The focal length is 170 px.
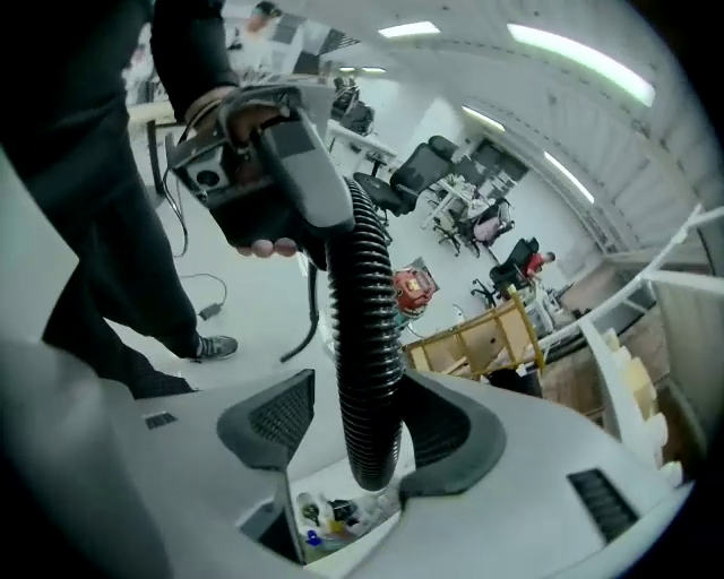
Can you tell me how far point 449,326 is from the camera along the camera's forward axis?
154.2 cm

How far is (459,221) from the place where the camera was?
2.361 m

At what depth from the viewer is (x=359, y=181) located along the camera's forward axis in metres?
1.362

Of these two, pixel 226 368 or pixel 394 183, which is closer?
pixel 226 368

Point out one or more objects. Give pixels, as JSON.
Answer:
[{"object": "hose", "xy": [365, 328]}]

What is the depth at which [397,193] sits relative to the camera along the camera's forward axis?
1588mm

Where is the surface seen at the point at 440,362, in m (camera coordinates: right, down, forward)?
(0.635, 0.587, 1.203)

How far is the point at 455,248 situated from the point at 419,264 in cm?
227.4

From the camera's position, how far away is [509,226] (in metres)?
2.663

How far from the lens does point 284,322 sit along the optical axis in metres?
0.925

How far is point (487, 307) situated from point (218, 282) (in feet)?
10.213

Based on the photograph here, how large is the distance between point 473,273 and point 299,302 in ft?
9.491

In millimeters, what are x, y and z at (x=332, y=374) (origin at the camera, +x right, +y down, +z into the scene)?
(-149, 484, 880)

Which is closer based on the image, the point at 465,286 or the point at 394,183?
the point at 394,183

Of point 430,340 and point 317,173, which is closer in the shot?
point 317,173

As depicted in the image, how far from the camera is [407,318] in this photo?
0.916m

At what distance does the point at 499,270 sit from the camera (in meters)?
1.961

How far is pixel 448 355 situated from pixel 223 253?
6.088ft
